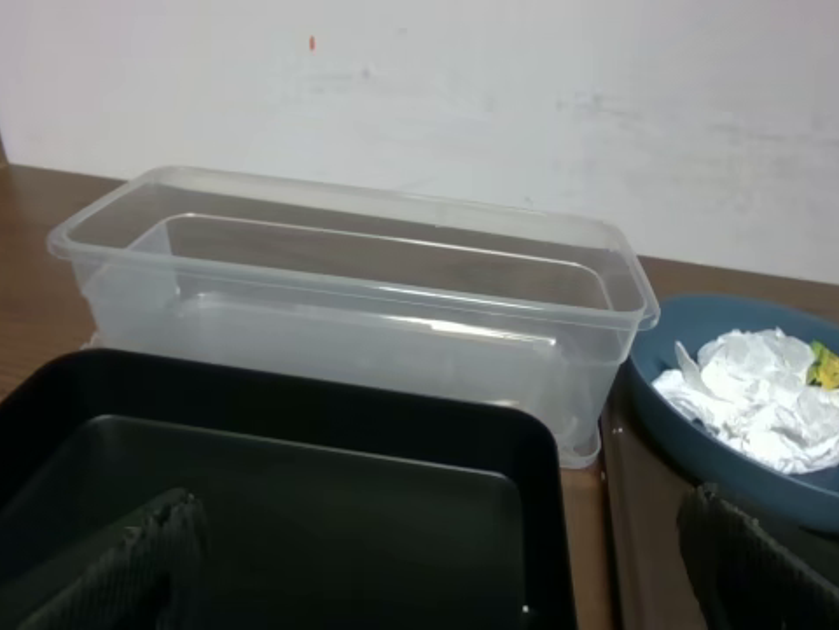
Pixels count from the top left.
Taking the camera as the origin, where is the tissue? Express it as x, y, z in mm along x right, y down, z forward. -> [216, 65, 346]
